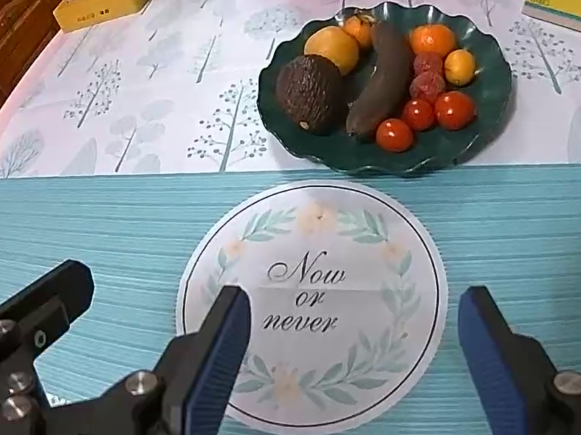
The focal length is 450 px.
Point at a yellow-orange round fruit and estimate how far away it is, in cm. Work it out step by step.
Location: (332, 49)
Endpoints: (312, 35), (359, 60)
Apparent size = √((359 - 312)² + (60 - 35)²) = 53 px
Real size ≈ 5.2 cm
Depth = focal length × real size / apparent size = 450 × 5.2 / 53 = 44.2 cm
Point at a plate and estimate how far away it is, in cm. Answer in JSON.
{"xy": [488, 131], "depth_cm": 38.6}
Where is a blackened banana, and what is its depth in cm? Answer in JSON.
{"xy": [382, 91], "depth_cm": 38.3}
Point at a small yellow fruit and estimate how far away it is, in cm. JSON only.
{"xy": [460, 67], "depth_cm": 40.1}
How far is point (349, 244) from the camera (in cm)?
33.8
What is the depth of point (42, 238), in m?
0.382
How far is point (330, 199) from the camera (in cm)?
36.6
